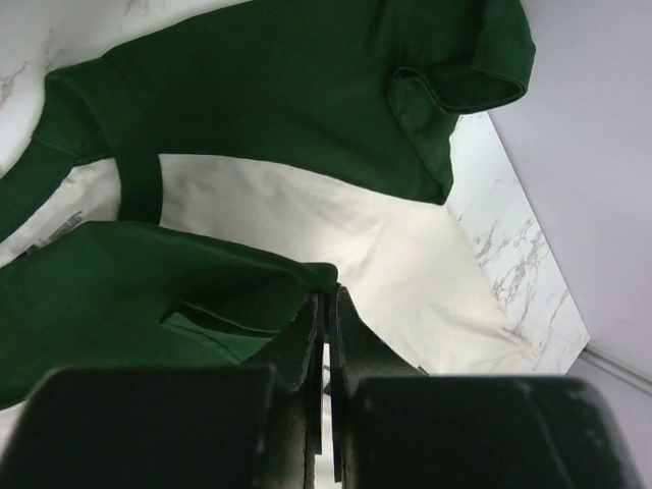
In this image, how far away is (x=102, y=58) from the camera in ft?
0.73

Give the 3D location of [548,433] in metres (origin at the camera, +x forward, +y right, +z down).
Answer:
(0.031, 0.017, 0.015)

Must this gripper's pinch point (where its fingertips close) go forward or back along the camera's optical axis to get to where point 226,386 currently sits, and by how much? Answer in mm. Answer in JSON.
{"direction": "back", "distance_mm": 116}

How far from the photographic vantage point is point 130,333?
273mm

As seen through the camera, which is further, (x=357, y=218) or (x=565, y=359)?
(x=565, y=359)

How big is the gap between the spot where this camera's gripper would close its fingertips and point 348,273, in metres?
0.23

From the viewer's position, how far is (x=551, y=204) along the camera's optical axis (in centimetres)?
47.1

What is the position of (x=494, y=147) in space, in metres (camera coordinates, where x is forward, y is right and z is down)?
(0.429, 0.176, -0.107)

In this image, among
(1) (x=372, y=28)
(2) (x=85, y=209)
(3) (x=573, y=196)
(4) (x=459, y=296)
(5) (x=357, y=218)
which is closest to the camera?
(2) (x=85, y=209)

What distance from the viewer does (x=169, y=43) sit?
23.9 centimetres

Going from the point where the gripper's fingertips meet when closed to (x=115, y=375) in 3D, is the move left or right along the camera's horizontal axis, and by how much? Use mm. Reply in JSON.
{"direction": "left", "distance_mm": 17}

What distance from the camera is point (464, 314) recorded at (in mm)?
503

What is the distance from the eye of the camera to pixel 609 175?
1.199 feet

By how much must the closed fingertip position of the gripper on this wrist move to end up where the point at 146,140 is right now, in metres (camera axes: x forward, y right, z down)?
(0.098, -0.114, -0.085)

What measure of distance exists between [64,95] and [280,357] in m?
0.22

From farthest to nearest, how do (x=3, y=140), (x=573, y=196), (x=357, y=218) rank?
(x=573, y=196)
(x=357, y=218)
(x=3, y=140)

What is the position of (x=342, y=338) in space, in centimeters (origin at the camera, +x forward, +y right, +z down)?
(9.4, 0.3, 2.2)

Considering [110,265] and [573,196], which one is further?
[573,196]

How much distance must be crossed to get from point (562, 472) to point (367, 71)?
0.32 m

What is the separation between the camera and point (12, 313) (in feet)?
0.78

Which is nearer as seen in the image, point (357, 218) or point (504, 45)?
point (504, 45)

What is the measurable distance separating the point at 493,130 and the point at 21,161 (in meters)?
0.40

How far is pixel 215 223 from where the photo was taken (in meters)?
0.29

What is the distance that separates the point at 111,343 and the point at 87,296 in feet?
0.12

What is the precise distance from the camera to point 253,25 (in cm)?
26.0

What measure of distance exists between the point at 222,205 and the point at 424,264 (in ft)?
0.77

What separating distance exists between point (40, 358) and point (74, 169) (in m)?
0.12
